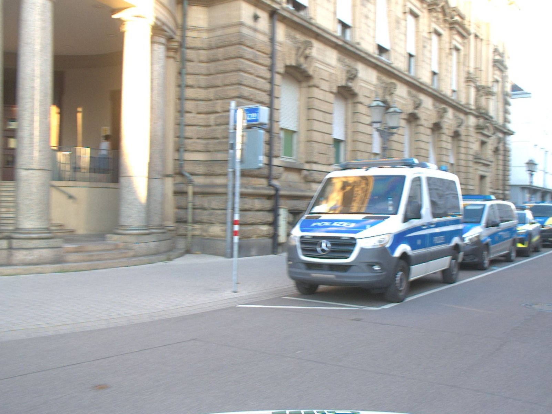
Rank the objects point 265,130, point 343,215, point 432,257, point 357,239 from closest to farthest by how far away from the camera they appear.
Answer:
point 357,239
point 343,215
point 432,257
point 265,130

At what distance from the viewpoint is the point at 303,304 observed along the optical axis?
9.14m

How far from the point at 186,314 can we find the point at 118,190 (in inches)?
376

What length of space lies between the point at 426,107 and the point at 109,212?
18.3 meters

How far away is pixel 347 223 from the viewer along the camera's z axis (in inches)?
360

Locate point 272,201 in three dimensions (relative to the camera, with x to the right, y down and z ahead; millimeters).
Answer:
(-104, -173, 17490)

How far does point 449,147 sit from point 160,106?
2168 centimetres

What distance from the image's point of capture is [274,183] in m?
17.5

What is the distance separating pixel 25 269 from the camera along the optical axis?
36.7 ft

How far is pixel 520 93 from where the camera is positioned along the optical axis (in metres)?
50.5

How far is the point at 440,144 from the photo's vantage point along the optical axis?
31.3 meters

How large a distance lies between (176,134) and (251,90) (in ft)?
8.37

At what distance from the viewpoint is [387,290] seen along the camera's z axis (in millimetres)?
9028

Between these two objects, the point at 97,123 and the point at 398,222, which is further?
the point at 97,123

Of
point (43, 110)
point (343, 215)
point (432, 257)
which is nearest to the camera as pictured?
point (343, 215)

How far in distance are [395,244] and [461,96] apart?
90.5 feet

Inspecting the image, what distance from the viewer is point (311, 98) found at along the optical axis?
19762 millimetres

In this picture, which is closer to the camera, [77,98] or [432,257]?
[432,257]

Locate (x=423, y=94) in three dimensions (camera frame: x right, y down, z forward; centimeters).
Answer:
(759, -552, 2854)

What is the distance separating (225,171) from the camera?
1628cm

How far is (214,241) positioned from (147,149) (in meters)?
3.57

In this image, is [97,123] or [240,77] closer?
[240,77]

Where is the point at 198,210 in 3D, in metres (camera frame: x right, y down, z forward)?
(-2.33, 0.10, 16.74)
